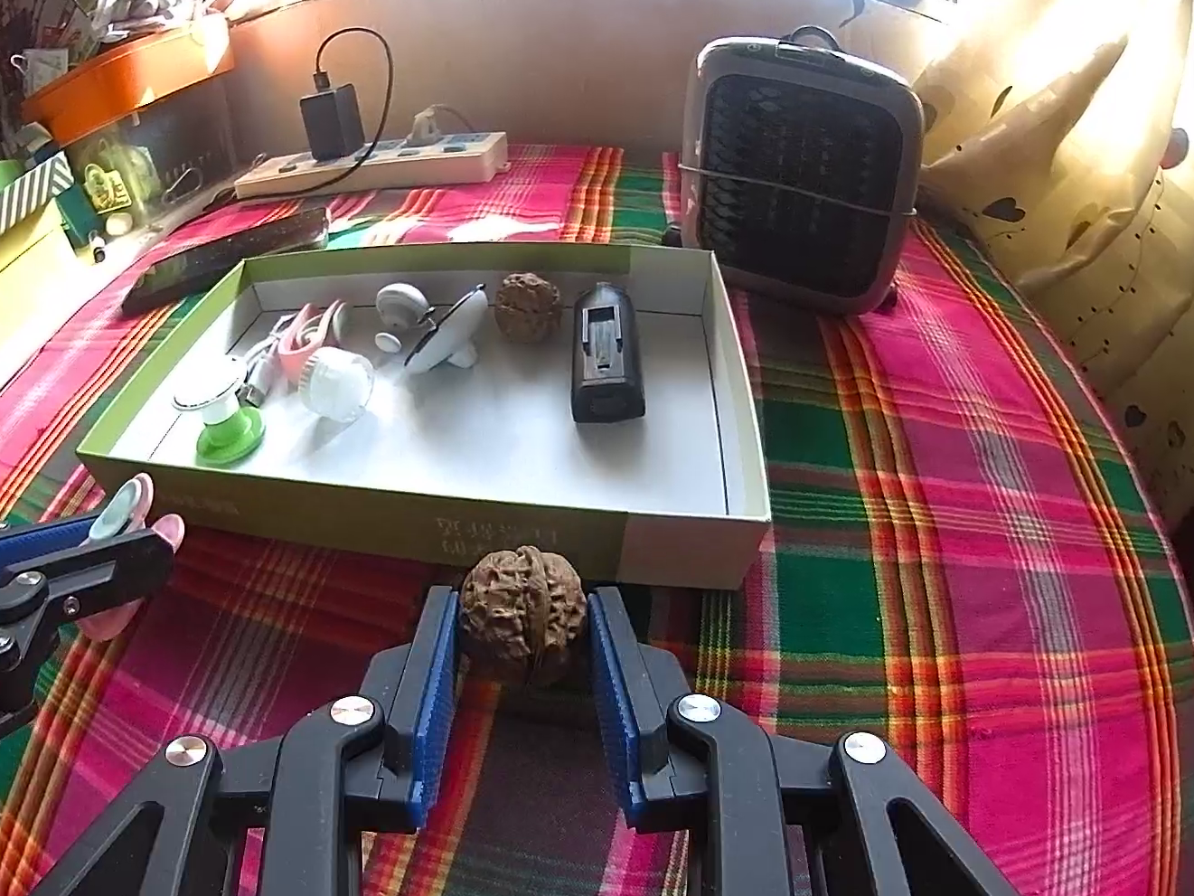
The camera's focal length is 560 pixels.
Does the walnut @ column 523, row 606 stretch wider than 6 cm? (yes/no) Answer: No
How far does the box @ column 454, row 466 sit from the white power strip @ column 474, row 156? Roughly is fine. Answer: 31 cm
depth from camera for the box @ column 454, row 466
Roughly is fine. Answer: 20 cm
